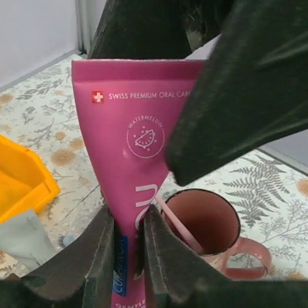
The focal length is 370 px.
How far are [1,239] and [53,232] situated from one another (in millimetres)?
199

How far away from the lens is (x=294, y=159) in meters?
0.71

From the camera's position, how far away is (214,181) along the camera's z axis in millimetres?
606

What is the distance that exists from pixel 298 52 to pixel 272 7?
1.5 centimetres

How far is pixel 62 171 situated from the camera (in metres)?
0.60

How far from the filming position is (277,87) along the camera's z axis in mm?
100

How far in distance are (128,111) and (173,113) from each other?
1.5 centimetres

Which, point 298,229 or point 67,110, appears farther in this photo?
point 67,110

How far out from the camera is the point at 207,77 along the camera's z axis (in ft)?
0.30

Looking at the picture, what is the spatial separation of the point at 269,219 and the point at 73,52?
0.60 metres

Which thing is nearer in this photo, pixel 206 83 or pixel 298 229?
pixel 206 83

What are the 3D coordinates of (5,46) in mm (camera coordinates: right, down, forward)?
(-304, -220, 736)

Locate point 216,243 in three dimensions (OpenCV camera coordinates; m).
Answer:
(0.072, 0.105, 0.427)

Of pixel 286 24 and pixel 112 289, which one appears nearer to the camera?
pixel 286 24

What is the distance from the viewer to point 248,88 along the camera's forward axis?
3.70 inches

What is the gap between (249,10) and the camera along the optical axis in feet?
0.28

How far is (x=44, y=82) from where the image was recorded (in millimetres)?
773

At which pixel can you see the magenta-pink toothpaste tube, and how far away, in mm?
(141, 149), 119 mm
